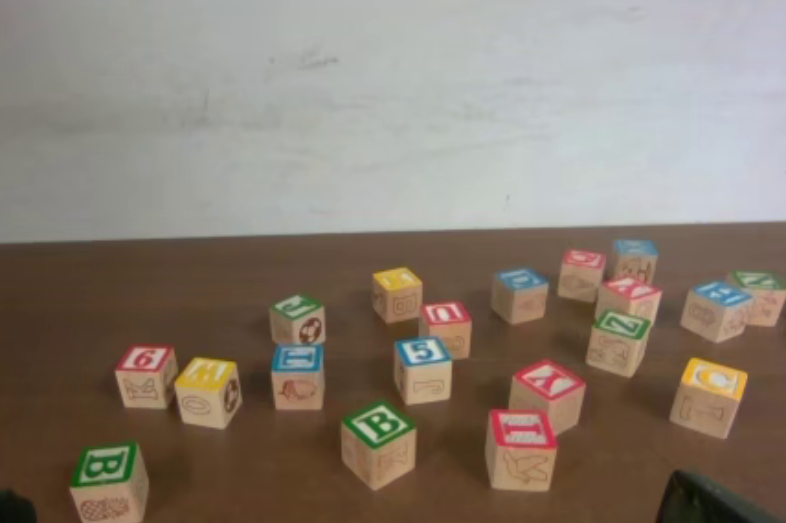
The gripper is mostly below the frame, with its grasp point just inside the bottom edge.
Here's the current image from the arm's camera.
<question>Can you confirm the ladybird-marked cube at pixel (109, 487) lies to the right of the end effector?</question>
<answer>no</answer>
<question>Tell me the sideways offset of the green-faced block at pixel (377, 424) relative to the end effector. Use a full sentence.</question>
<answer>The lateral shift required before the jaws line up with the green-faced block at pixel (377, 424) is 2.7 centimeters right.</answer>
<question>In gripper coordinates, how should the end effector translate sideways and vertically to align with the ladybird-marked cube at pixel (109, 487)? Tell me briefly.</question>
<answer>It's 10.8 centimeters left and 13.7 centimeters down.</answer>
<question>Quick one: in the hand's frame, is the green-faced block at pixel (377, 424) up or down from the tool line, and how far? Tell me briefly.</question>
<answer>It's 12.6 centimeters down in the gripper's frame.</answer>
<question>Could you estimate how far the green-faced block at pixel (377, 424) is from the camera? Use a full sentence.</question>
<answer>From the viewpoint of this photo, the green-faced block at pixel (377, 424) is 32.2 centimeters away.</answer>
